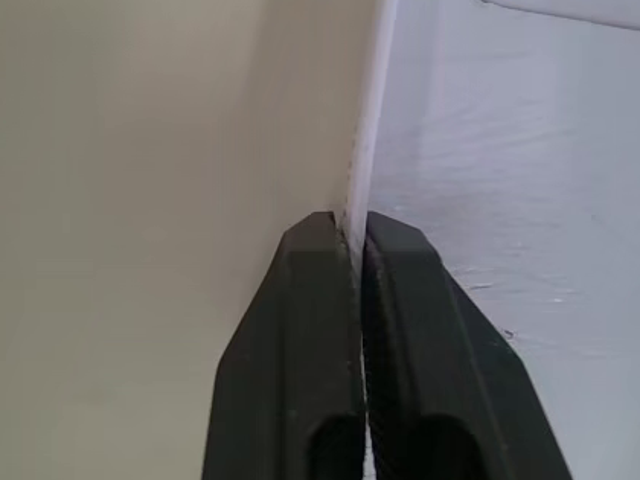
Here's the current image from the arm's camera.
Q1. Pixel 133,291 and pixel 224,372: which of them is farther from the lens?
1: pixel 133,291 2: pixel 224,372
A1. 1

Q2. How far off is pixel 246,84 from whoever took this picture?
1: 0.069 m 2: 0.105 m 3: 0.159 m
A2. 2

Q3. How far off is pixel 514,5 from whoever took this picture?
1: 0.058 m 2: 0.107 m
A3. 2

Q4. Please estimate how far pixel 514,5 lies from pixel 246,84.
1: 0.051 m 2: 0.083 m
A4. 1

Q5. Any idea how far pixel 134,96 is from pixel 224,372?
1: 0.029 m 2: 0.059 m
A5. 2

Q6. Judging from the image, how far is pixel 133,291 from pixel 401,279?
1: 0.103 m 2: 0.052 m 3: 0.403 m 4: 0.204 m
A6. 2

Q7. How far from the camera would you say pixel 401,279 is?
1: 0.135 m 2: 0.073 m 3: 0.040 m
A7. 2

